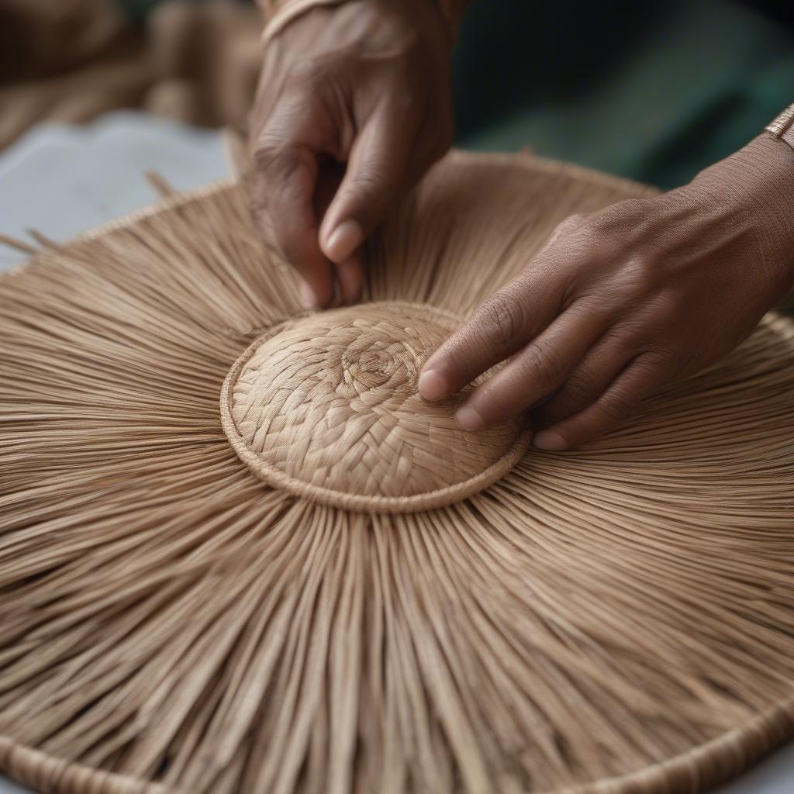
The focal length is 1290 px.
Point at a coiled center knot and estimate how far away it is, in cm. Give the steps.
Location: (359, 414)
Endpoints: (230, 373), (516, 459)
Size in pixels = √((516 − 230)² + (459 − 373)²) = 299 px
Physical size ≈ 10.0 cm
Distance from the camera = focal length × physical size / size in pixels = 1290 × 10.0 / 299 = 43.1 cm
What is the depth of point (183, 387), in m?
0.46
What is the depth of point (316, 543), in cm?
40.7
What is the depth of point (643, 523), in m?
0.42
